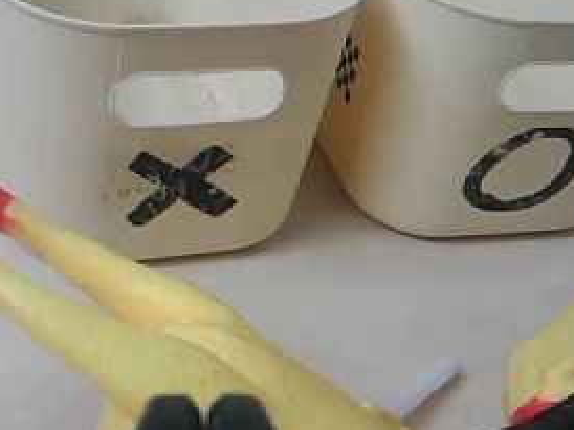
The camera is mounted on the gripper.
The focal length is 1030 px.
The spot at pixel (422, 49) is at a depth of 0.509 meters.
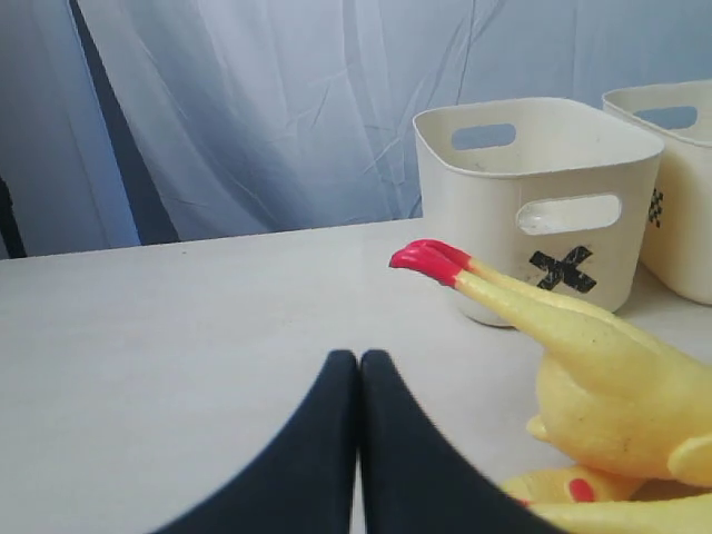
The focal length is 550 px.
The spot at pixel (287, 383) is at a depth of 0.445 meters.
